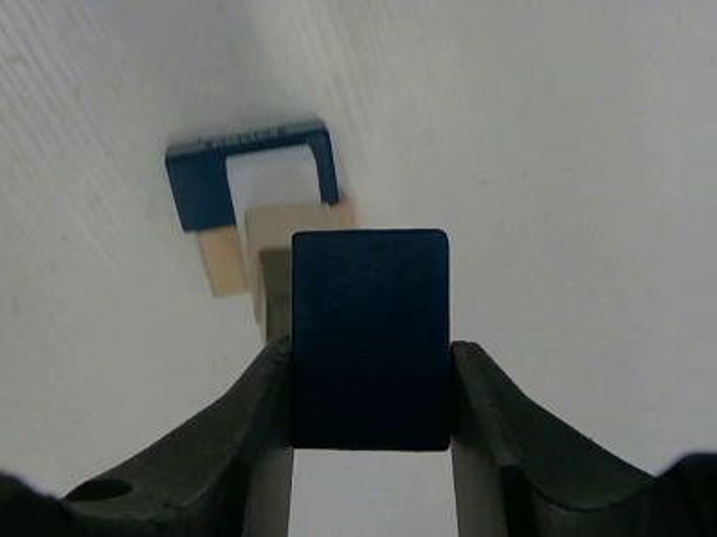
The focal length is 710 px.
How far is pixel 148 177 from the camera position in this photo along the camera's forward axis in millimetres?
263

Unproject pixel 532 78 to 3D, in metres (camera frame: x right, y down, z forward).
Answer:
(0.068, -0.074, 0.272)

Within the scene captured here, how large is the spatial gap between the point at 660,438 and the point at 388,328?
1.061 ft

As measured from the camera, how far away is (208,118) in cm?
25.6

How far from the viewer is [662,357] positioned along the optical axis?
363mm

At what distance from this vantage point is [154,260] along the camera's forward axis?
0.28 m

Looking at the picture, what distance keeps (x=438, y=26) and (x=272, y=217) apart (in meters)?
0.09

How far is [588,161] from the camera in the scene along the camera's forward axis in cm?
29.5

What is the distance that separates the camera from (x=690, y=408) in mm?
387

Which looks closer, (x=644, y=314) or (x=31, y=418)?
(x=31, y=418)

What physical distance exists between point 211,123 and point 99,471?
173 mm

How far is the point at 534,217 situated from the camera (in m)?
0.30

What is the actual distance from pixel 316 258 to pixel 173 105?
0.466ft

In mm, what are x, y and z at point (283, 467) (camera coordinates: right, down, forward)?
(-13, 34, 122)

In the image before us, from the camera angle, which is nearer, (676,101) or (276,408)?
(276,408)

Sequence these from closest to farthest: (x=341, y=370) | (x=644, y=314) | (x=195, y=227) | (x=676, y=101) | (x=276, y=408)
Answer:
(x=276, y=408) < (x=341, y=370) < (x=195, y=227) < (x=676, y=101) < (x=644, y=314)

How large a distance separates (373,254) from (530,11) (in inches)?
6.58

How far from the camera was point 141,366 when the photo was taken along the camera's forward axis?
0.996 feet

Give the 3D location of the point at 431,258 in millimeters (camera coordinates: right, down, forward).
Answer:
(14, -2, 133)

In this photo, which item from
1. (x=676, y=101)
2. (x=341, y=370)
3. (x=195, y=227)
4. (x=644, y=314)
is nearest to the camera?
(x=341, y=370)

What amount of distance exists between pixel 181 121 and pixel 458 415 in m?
0.17

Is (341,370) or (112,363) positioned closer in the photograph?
(341,370)

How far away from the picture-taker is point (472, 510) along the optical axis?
11.0 cm
